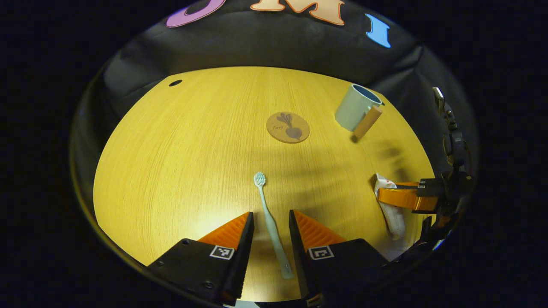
The estimated width of the round cork coaster is 3.3 inches.
The real-world distance between the round cork coaster near column 287, row 127 and the desktop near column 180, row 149 is approximately 8.0 inches.
